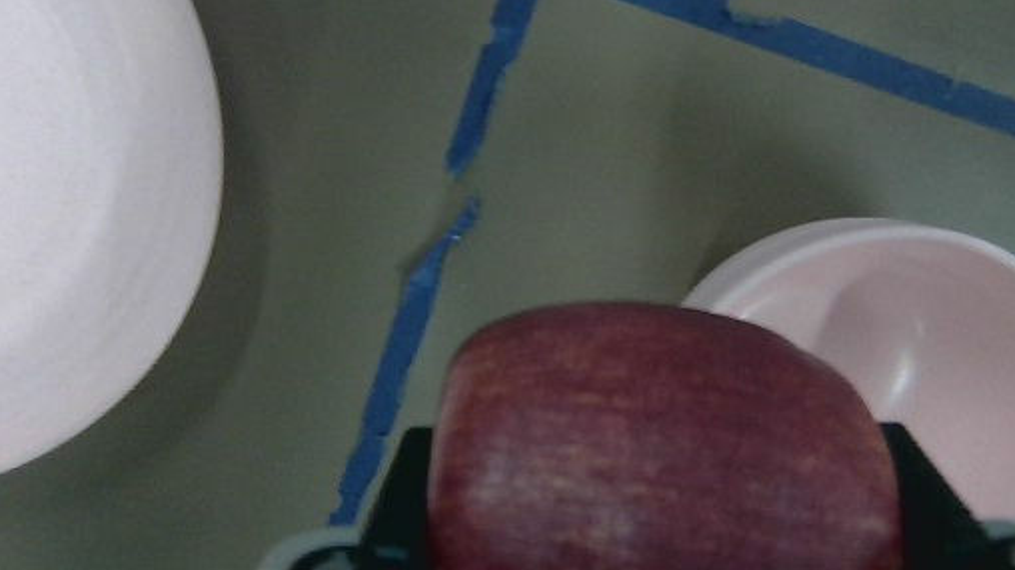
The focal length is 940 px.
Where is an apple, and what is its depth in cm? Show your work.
Location: (664, 527)
Edge pixels: (430, 518), (898, 518)
Apparent size = 898 - 430 = 468 px
Actual size ≈ 6.3 cm
Depth = focal length × actual size / apparent size = 940 × 6.3 / 468 = 12.7 cm
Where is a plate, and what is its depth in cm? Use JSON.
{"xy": [74, 101], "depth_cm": 23.9}
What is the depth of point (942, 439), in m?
0.284
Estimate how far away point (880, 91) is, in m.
0.267
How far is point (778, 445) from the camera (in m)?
0.128
